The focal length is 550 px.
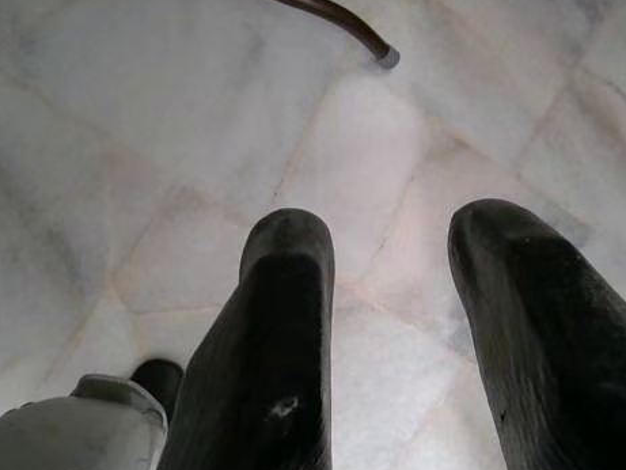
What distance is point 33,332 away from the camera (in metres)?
0.60

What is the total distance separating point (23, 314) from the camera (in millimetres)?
605

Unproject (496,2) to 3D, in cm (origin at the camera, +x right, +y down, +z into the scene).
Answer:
(26.3, -33.3, 77.7)

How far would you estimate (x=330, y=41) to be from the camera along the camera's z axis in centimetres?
71.3

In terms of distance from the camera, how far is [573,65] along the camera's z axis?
782 mm

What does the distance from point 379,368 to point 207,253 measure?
0.814ft

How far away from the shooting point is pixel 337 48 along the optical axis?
714 mm

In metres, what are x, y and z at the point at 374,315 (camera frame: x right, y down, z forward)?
(0.075, 0.099, 0.665)

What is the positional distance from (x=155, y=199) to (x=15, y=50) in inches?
9.44

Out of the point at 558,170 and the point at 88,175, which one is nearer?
the point at 88,175

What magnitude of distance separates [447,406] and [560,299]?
64.6 centimetres

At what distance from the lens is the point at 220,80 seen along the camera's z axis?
2.239ft

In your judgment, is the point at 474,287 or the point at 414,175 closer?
the point at 474,287

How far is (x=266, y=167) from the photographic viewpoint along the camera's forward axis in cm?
67.3

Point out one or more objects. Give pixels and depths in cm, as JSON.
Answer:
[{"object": "floor", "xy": [54, 125], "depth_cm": 64.3}]

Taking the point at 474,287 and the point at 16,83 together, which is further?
the point at 16,83

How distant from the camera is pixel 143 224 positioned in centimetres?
64.0

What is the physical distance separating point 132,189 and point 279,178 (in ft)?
0.57
